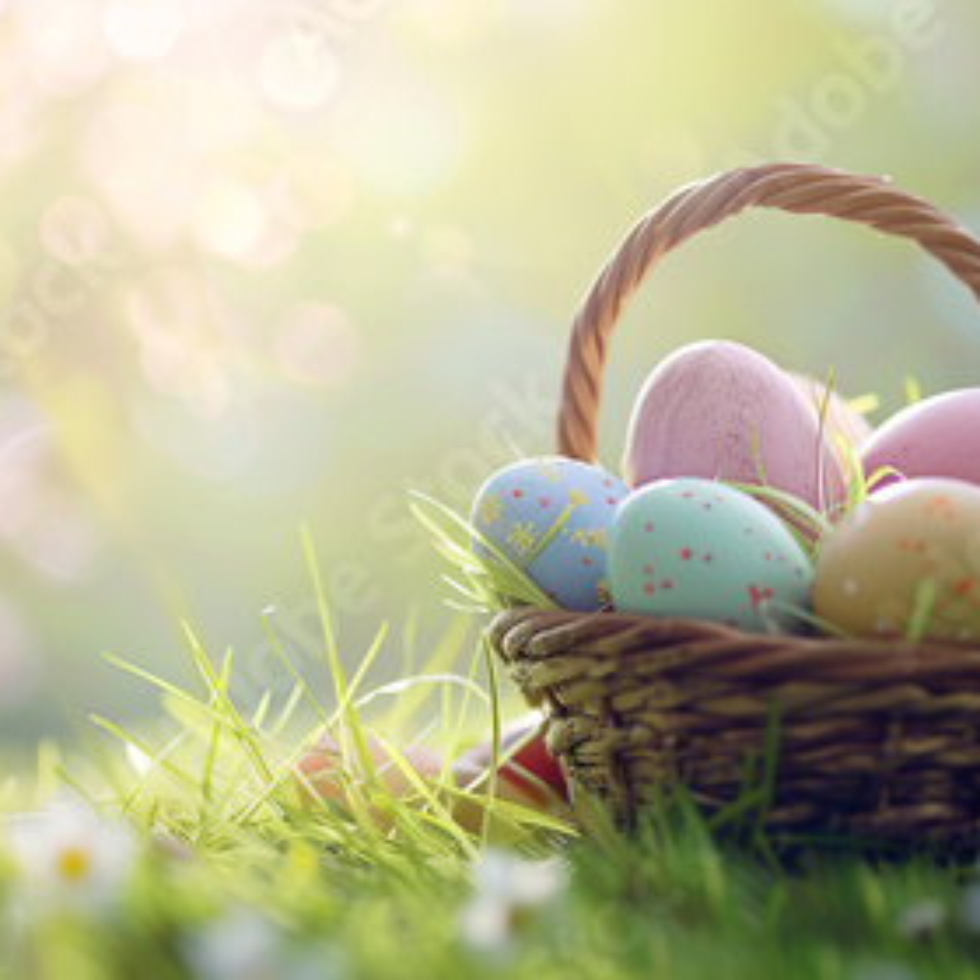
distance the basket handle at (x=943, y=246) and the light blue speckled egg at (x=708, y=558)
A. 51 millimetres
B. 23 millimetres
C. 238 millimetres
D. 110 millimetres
D
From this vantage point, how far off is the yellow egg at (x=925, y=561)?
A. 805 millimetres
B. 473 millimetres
B
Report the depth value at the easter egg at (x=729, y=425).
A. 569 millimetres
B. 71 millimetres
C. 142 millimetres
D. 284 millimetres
A
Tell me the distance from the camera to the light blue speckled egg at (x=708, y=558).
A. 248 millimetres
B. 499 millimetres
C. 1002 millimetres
B
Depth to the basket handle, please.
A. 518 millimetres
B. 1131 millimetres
A
